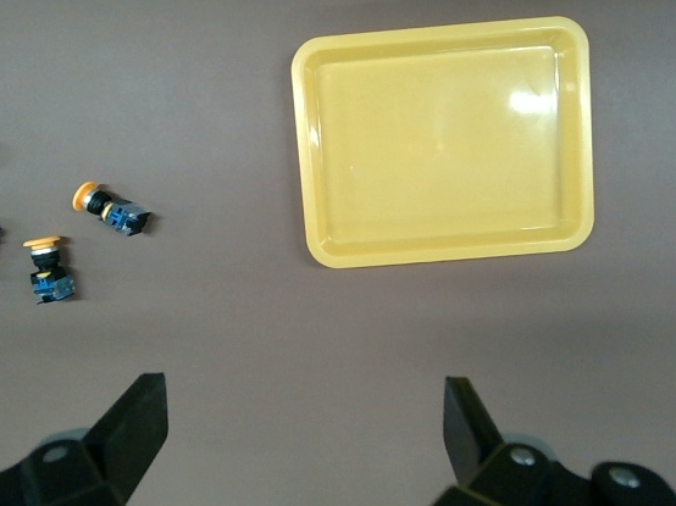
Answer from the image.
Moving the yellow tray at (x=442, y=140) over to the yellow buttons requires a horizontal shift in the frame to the left.
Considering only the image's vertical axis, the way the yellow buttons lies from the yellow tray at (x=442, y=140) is down.
